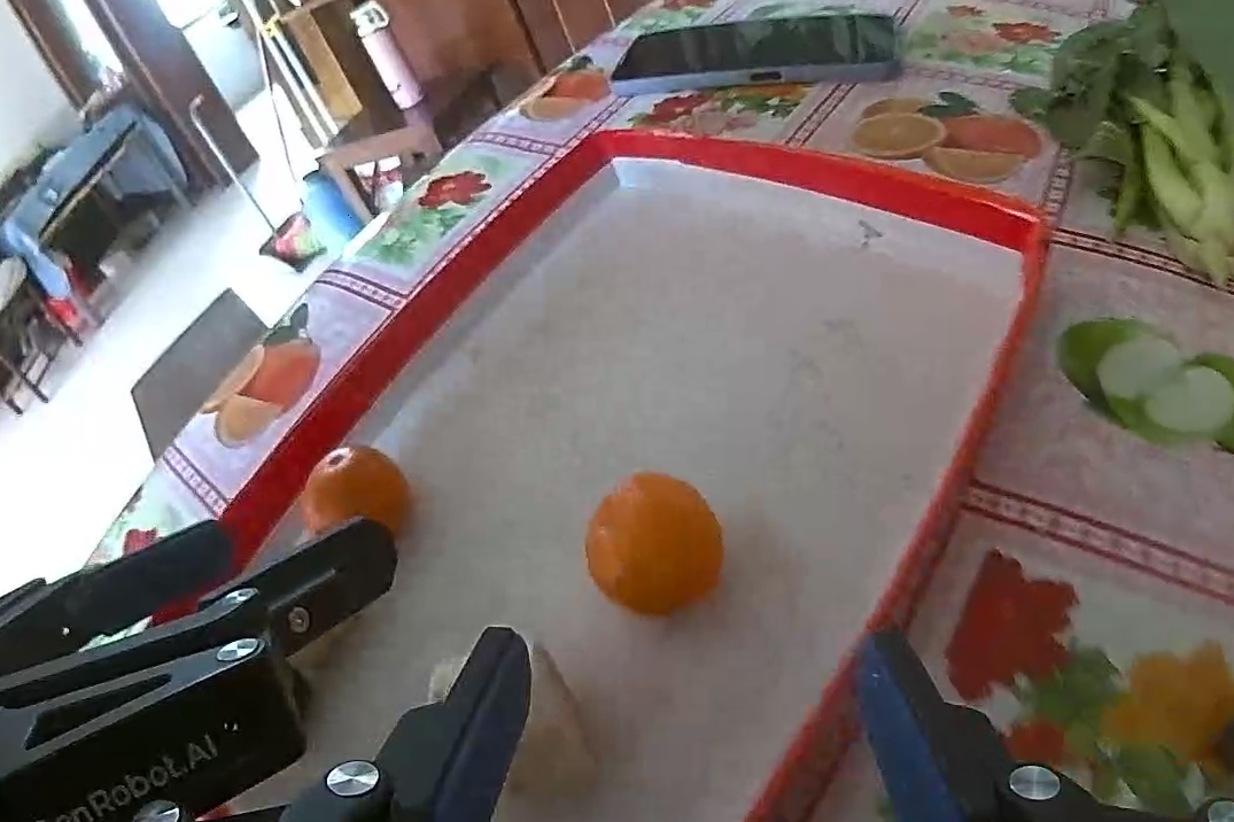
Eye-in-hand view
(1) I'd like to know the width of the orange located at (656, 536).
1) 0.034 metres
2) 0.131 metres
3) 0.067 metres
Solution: 1)
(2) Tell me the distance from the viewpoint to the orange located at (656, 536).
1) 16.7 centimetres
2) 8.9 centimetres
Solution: 1)
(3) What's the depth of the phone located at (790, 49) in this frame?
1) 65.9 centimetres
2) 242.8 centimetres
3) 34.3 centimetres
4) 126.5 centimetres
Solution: 3)
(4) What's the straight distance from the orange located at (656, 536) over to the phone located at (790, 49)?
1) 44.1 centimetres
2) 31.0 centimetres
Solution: 2)
